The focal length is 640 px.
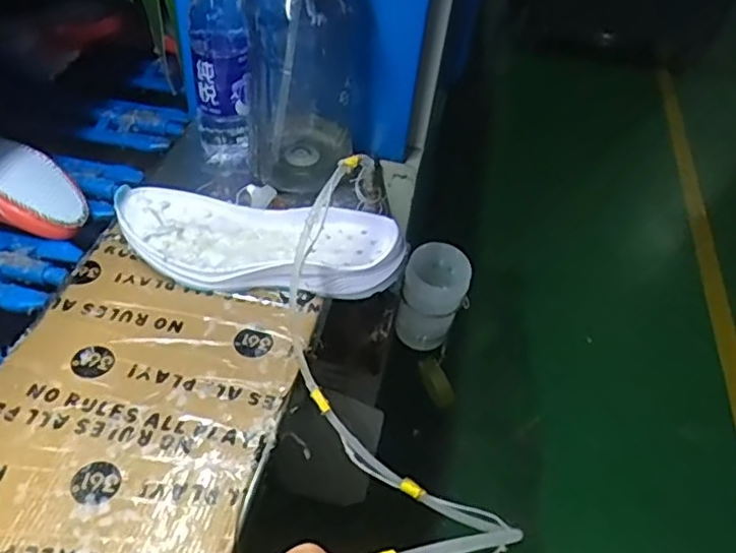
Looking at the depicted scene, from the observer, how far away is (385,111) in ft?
2.490

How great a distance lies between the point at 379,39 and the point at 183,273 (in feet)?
1.090

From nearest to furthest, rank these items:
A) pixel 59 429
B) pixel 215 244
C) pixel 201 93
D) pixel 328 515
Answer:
1. pixel 59 429
2. pixel 215 244
3. pixel 201 93
4. pixel 328 515

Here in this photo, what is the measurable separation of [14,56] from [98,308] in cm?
50.8

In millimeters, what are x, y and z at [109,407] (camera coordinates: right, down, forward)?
(-208, 105, 512)

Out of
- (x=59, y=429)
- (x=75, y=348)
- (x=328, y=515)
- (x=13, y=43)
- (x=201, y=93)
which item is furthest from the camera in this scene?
(x=328, y=515)

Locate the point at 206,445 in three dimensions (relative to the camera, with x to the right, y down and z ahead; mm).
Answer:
(-126, 133, 500)

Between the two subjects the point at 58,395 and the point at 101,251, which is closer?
the point at 58,395

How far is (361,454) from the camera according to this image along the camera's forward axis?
0.531 metres

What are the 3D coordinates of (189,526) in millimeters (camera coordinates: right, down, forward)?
(-127, 178, 454)

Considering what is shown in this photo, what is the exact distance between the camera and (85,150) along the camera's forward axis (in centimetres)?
95.4

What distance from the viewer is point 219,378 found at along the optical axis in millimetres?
543

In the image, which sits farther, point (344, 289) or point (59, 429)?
point (344, 289)

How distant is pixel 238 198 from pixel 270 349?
0.219 m

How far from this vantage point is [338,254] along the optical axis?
62.3cm

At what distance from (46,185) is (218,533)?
1.457ft

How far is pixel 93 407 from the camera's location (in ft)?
1.675

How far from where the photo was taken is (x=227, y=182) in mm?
770

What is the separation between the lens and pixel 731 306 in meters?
2.146

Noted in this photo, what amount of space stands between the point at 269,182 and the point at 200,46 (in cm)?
15.8

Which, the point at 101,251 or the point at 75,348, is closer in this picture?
the point at 75,348

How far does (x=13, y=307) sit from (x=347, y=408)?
59.2 cm

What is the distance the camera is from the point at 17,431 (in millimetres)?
491
